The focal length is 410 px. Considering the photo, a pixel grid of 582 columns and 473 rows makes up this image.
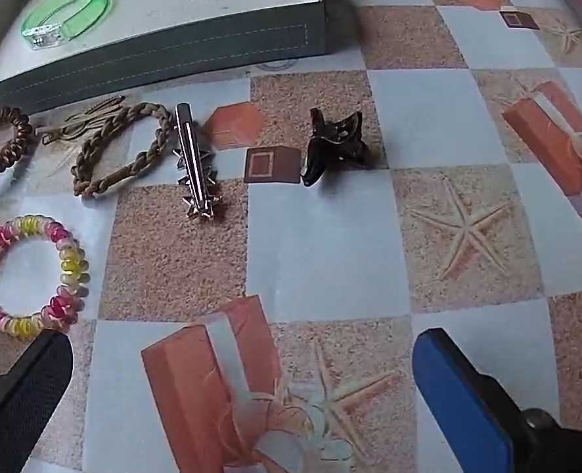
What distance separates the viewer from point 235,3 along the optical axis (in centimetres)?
24.0

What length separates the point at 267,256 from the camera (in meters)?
0.165

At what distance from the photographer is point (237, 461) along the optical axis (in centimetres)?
13.0

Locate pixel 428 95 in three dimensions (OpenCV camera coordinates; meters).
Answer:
(0.074, -0.073, 0.196)

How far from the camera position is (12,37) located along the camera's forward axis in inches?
10.52

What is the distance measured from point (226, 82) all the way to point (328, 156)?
0.083 metres

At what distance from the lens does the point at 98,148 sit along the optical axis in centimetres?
19.8

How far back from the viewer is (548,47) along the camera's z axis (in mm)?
205

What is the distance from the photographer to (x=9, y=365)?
0.147 m

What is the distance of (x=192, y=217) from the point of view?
170 mm

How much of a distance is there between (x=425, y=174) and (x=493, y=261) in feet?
0.164

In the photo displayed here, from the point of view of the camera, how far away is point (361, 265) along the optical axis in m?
0.160

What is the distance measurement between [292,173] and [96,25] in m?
0.205

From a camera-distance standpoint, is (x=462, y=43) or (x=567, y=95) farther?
(x=462, y=43)

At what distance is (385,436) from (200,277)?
0.097 meters

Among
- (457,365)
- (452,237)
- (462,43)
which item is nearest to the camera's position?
(457,365)

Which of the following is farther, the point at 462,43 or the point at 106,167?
the point at 462,43

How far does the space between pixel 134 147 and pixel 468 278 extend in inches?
6.79

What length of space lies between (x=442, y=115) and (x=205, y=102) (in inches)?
4.91

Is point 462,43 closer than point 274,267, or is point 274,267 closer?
point 274,267

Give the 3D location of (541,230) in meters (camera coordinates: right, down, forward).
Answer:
(0.114, -0.001, 0.158)

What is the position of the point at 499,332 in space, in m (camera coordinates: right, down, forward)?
(0.084, 0.038, 0.143)

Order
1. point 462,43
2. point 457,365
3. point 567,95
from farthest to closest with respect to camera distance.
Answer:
point 462,43 → point 567,95 → point 457,365
